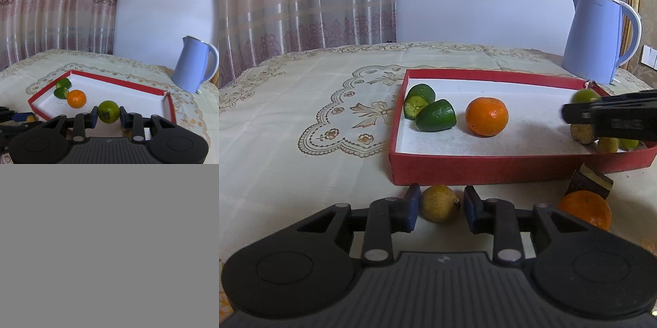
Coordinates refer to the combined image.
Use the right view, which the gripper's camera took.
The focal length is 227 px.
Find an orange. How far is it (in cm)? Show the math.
Position in the image: (486, 116)
Edge pixels: (465, 117), (508, 117)
Size in pixels = 508 − 465 = 43 px
True size ≈ 4.6 cm
Depth = focal length × true size / size in pixels = 227 × 4.6 / 43 = 24.3 cm
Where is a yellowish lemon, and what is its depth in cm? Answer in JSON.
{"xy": [440, 208], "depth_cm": 13.6}
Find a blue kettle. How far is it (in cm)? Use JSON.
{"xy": [599, 37], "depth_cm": 41.5}
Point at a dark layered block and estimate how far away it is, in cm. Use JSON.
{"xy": [590, 180], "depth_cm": 14.6}
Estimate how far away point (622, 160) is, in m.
0.181
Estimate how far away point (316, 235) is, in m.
0.064
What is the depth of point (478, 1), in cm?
101.3
